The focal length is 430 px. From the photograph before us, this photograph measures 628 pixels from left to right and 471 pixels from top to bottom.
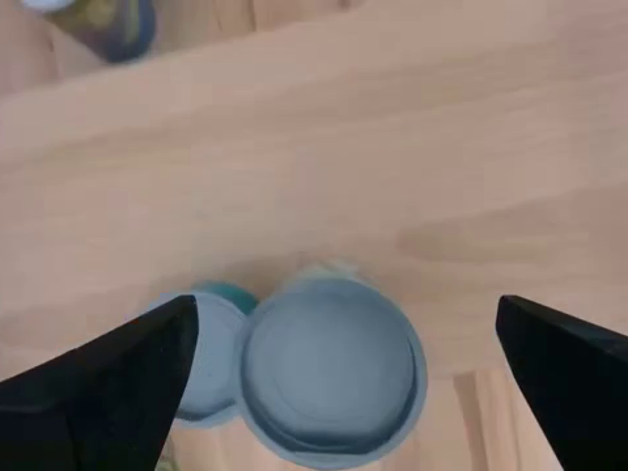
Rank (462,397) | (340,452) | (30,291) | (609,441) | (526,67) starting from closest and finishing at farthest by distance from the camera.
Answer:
(609,441) → (340,452) → (526,67) → (30,291) → (462,397)

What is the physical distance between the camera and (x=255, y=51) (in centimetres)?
22.3

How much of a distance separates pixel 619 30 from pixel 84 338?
32.2cm

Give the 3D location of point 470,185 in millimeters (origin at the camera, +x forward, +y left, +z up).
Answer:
(217, -80, 26)

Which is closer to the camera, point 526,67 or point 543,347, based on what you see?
point 543,347

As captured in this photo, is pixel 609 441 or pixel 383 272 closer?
pixel 609 441

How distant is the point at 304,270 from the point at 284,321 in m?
0.08

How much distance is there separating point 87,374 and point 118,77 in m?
0.21

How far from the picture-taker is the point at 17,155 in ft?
0.77

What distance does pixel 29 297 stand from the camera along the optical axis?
0.23 m

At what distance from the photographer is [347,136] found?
0.724 feet

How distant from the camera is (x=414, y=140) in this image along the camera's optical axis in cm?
21.8

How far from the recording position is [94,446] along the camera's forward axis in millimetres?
65

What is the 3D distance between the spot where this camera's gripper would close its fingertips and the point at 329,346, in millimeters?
41

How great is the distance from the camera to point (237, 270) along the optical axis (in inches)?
8.90

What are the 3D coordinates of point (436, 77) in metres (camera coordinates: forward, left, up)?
(0.216, -0.063, 0.081)

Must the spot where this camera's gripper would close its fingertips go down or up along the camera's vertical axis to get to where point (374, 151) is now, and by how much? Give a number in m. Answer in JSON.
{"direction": "up", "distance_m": 0.063}

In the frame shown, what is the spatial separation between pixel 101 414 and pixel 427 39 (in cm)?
21.8

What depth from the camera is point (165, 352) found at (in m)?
0.09

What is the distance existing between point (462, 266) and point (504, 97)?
0.290ft

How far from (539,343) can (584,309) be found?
0.15 meters

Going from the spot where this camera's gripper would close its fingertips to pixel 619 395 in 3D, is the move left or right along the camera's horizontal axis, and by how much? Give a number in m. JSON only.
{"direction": "right", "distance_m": 0.041}

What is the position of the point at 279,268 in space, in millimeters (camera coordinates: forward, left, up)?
(225, 18, -18)

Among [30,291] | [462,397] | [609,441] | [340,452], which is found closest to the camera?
[609,441]

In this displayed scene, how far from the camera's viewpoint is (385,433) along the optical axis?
0.482 feet

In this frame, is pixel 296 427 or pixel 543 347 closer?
pixel 543 347

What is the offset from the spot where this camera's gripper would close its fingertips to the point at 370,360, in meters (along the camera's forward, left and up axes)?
(0.037, -0.009, -0.024)
